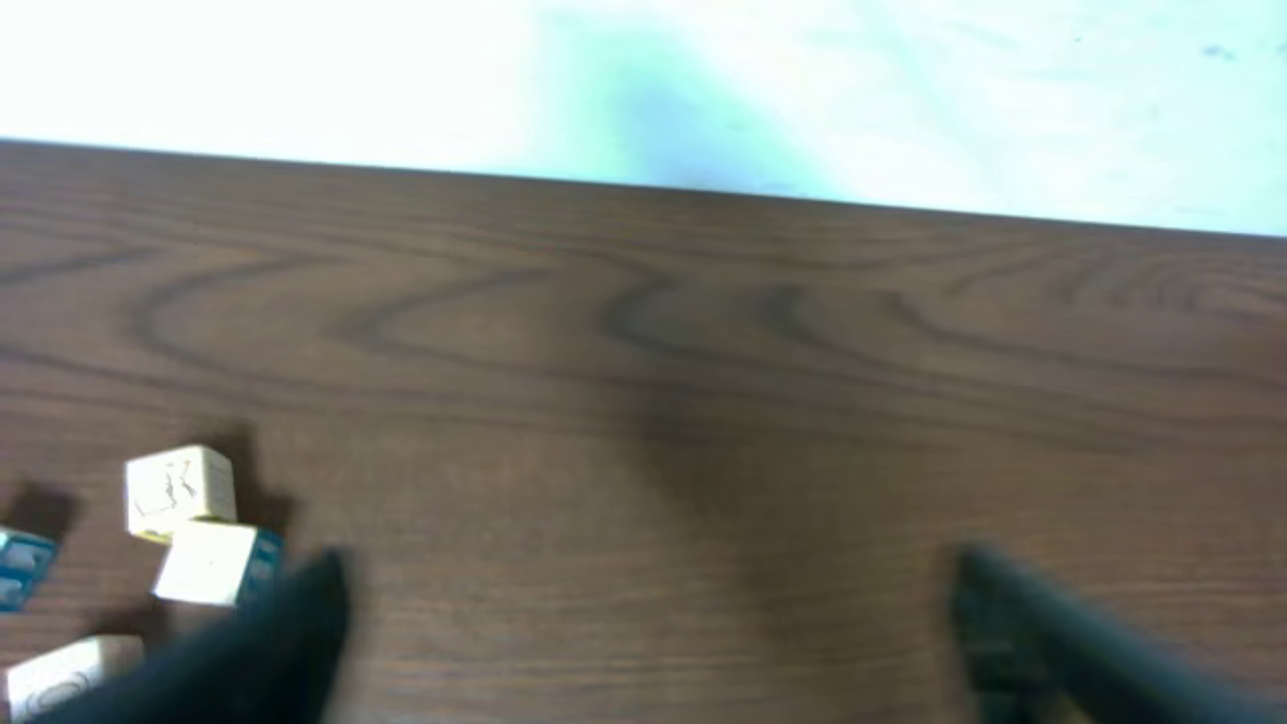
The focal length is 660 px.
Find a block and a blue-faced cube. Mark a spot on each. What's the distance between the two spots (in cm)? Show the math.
Block: at (175, 479), depth ≈ 26.9 cm
Blue-faced cube: at (222, 566), depth ≈ 25.7 cm
Difference in the image plane ≈ 4.2 cm
Depth difference = 26.9 - 25.7 = 1.2 cm
Total distance = √(difference in the image plane² + depth difference²) = √(4.2² + 1.2²) = 4.4 cm
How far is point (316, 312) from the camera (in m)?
0.340
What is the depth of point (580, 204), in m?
0.388
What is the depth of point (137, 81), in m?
0.313
